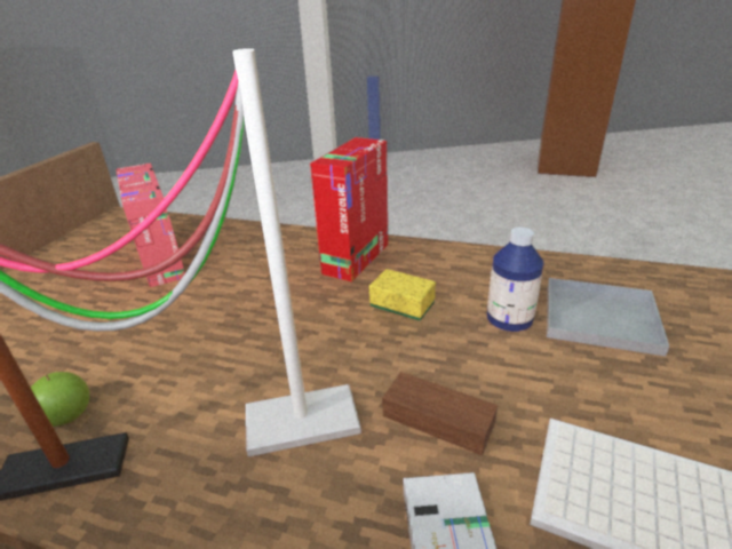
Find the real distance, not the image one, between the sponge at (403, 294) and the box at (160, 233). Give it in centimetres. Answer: 42.3 centimeters
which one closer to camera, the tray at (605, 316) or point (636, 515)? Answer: Point (636, 515)
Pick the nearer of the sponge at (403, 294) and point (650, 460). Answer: Point (650, 460)
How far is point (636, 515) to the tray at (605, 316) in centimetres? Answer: 33.8 centimeters
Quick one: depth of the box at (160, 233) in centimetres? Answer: 80.8 centimeters
